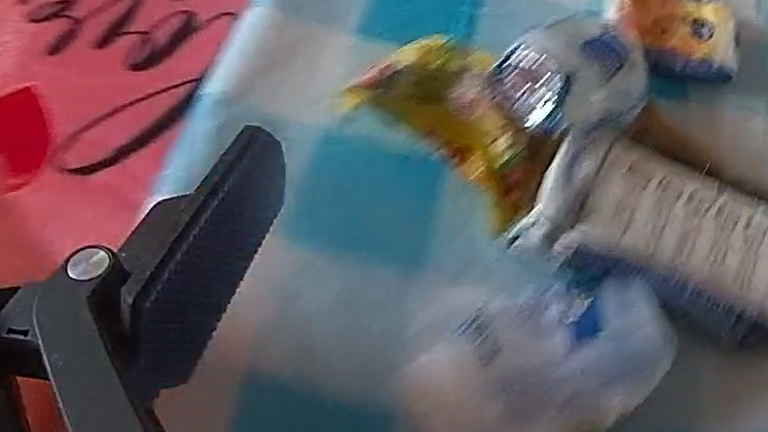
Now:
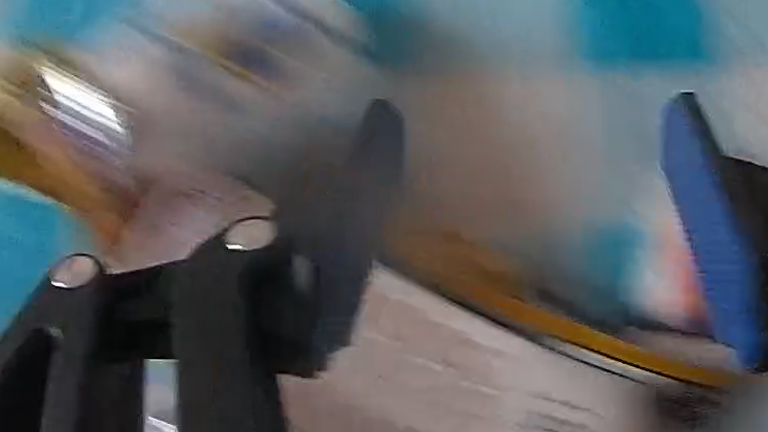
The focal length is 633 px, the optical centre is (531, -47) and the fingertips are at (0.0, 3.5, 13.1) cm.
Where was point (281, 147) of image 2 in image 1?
[629, 125]
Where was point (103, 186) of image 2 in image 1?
[525, 142]
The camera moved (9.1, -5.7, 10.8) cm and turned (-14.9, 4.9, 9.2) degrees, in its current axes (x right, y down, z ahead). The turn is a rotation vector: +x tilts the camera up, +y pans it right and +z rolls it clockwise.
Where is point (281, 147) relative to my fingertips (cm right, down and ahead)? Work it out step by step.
Match in image 1: (629, 125)
Lens distortion: too large to triangulate
Depth by eye ~ 16.4 cm
Right of the camera ~ -7.1 cm
Down from the camera ~ 5.5 cm
Offset = (right, down, depth) - fingertips = (-7.1, 5.5, 16.4) - (0.0, 3.5, 13.1) = (-7.1, 2.0, 3.3) cm
Would closing now pinch that exact spot? no
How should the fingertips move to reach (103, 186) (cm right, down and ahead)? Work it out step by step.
Match in image 1: (525, 142)
Lens distortion: too large to triangulate
Depth by eye ~ 13.6 cm
Right of the camera ~ -11.8 cm
Down from the camera ~ 6.4 cm
Offset = (right, down, depth) - fingertips = (-11.8, 6.4, 13.6) - (0.0, 3.5, 13.1) = (-11.8, 2.9, 0.5) cm
Would closing now pinch that exact spot? no
